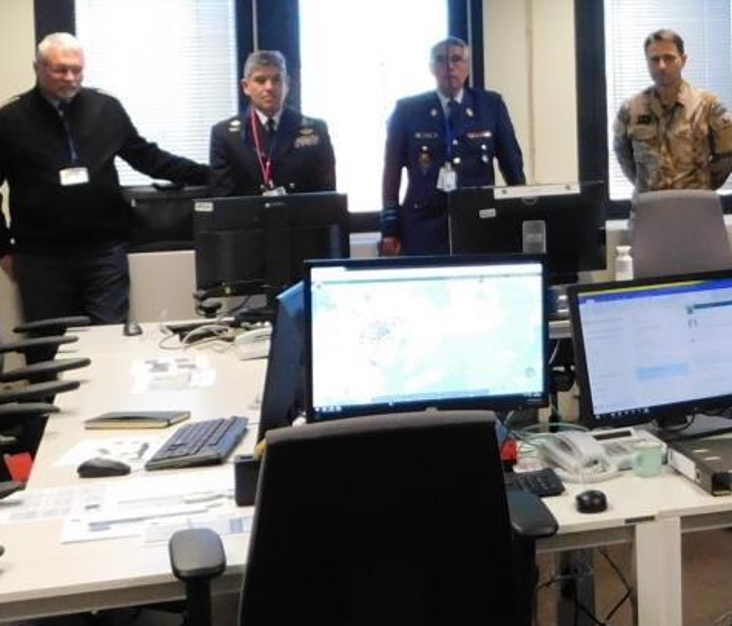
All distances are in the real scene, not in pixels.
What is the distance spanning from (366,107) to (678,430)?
5.10 meters

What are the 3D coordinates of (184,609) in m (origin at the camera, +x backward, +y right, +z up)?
(-2.41, -0.32, -0.52)

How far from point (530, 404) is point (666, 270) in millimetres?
2127

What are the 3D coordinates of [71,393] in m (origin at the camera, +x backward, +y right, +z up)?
(-4.19, -0.87, -0.25)

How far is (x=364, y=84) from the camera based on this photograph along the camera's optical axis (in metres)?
7.91

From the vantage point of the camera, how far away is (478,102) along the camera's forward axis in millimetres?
6783

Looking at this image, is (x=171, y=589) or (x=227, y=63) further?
(x=227, y=63)

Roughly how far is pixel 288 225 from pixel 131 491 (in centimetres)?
225

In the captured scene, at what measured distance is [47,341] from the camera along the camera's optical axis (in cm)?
487

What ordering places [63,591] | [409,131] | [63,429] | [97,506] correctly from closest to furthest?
1. [63,591]
2. [97,506]
3. [63,429]
4. [409,131]

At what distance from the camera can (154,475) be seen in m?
2.98

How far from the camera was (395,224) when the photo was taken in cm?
664

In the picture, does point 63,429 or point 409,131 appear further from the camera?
point 409,131

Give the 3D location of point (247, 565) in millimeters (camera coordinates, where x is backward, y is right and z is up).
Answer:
(-2094, -179, -385)

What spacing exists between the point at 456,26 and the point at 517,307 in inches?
202

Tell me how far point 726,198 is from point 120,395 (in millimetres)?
4860

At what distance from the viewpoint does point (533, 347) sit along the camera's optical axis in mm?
3073

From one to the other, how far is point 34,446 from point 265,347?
89 cm

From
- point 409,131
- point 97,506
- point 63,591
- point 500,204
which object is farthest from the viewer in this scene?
point 409,131

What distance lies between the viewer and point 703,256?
5129 millimetres

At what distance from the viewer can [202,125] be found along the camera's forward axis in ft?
25.5

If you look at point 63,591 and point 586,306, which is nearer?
point 63,591

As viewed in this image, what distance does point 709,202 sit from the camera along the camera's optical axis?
5146 mm
